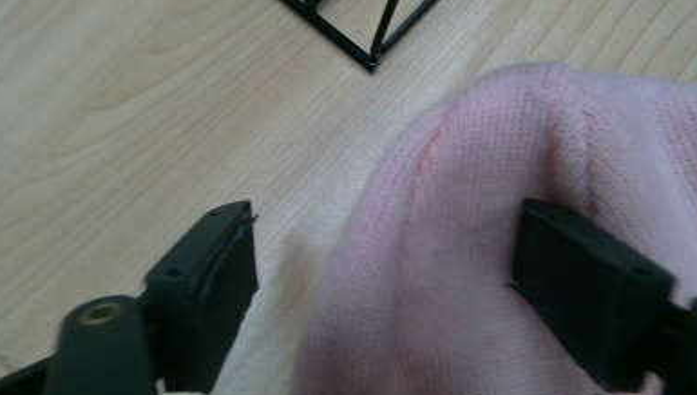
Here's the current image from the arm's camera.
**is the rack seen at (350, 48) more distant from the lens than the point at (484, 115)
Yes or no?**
Yes.

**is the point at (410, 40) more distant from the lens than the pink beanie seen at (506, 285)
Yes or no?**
Yes.

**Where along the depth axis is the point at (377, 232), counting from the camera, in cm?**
About 12 cm.

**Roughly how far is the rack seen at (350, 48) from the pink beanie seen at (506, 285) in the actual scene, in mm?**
My estimate is 96 mm.

